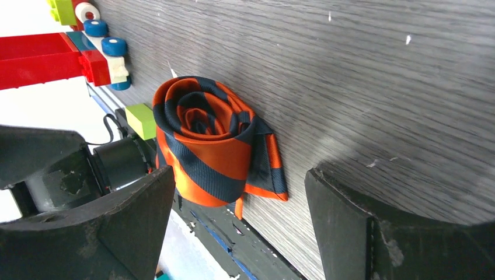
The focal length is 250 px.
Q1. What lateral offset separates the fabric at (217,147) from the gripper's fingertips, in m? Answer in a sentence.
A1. The side offset from the fingertips to the fabric at (217,147) works out to 0.012 m to the left.

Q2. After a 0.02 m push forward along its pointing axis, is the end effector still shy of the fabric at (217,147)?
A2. no

